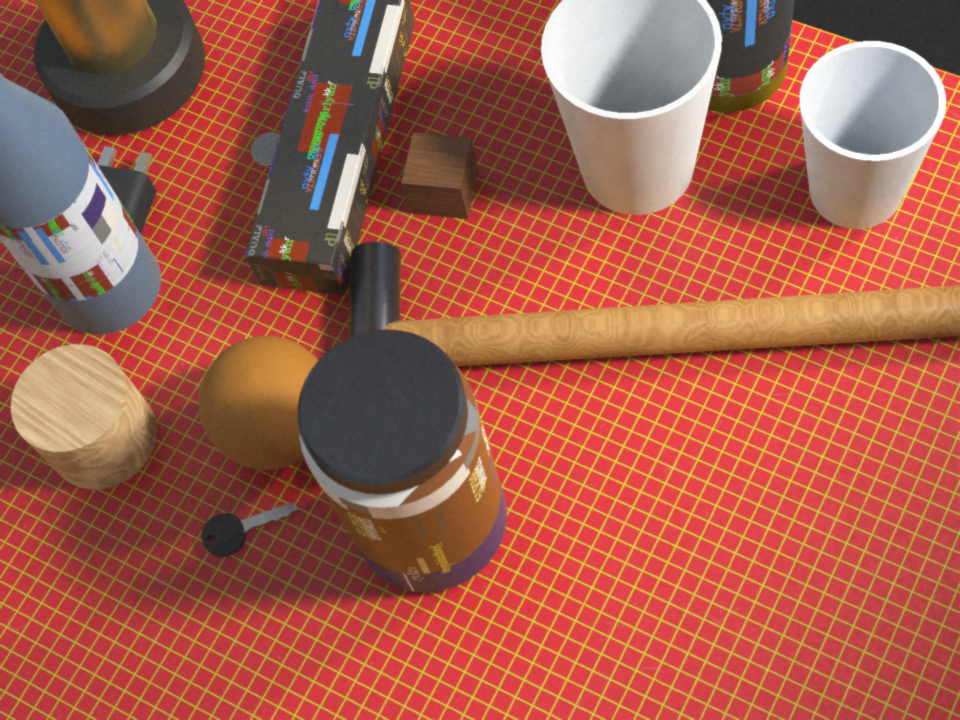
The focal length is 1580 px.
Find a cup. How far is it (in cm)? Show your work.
Pixel: (867, 120)
Edges: (817, 210), (900, 46)
Size in the image = √((900 - 817)² + (210 - 46)²) = 184 px
Real size ≈ 9.5 cm
Distance from the camera = focal length · real size / size in the image = 1580 · 9.5 / 184 = 81.6 cm
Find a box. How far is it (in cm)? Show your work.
Pixel: (330, 145)
Edges: (281, 128), (380, 154)
Size in the image = √((380 - 281)² + (154 - 128)²) = 102 px
Real size ≈ 5.6 cm
Distance from the camera = focal length · real size / size in the image = 1580 · 5.6 / 102 = 86.7 cm
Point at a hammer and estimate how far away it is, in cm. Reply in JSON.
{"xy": [649, 320], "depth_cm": 78.8}
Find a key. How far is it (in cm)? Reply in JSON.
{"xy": [237, 529], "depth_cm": 79.1}
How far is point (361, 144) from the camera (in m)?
0.842
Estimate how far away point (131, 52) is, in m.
0.876
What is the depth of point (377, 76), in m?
0.860
